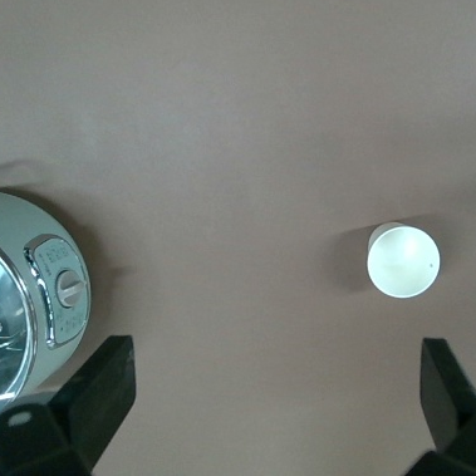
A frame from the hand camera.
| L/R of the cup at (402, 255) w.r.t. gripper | right |
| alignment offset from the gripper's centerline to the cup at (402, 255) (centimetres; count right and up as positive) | (11.1, -5.0) |
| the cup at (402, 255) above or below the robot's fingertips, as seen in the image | above |
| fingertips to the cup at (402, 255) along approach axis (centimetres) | 35.3 |
